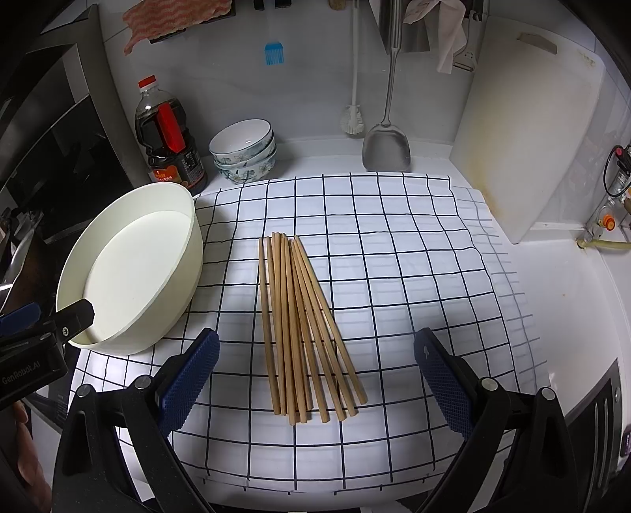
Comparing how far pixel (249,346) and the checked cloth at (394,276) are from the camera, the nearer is pixel (249,346).
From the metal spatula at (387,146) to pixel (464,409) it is 419 millimetres.
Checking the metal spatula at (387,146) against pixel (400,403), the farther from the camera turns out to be the metal spatula at (387,146).
